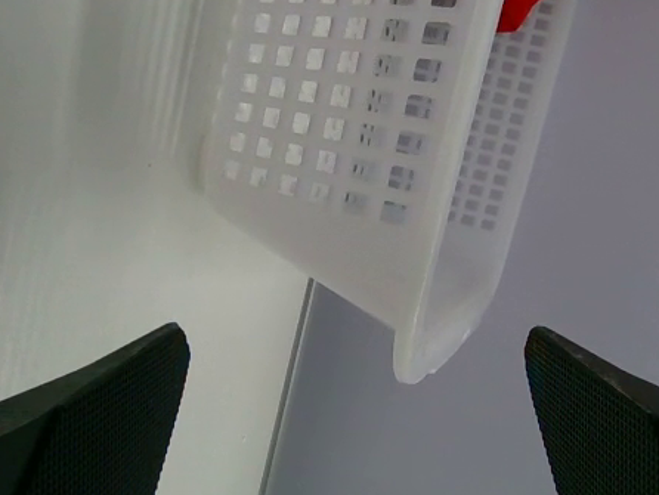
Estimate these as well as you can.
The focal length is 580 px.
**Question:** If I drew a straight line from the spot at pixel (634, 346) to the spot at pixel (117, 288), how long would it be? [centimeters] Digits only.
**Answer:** 32.1

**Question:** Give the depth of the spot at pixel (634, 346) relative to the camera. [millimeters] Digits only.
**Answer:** 365

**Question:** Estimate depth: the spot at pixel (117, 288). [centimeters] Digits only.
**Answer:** 20.7

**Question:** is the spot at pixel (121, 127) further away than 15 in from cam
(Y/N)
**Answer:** N

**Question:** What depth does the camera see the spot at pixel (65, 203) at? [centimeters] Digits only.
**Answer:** 17.8

